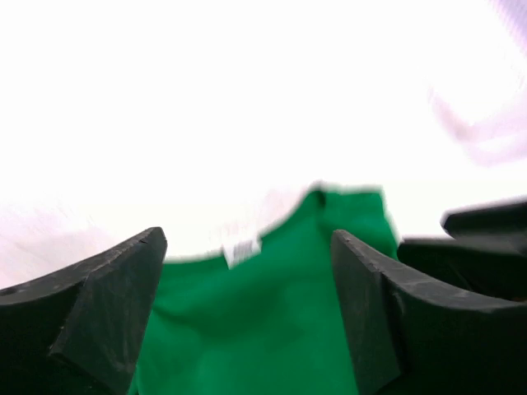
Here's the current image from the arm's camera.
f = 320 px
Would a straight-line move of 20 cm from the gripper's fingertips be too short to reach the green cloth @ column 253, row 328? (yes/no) No
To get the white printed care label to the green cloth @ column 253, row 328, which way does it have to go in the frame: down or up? Down
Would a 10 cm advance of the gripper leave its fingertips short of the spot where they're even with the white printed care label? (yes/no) No
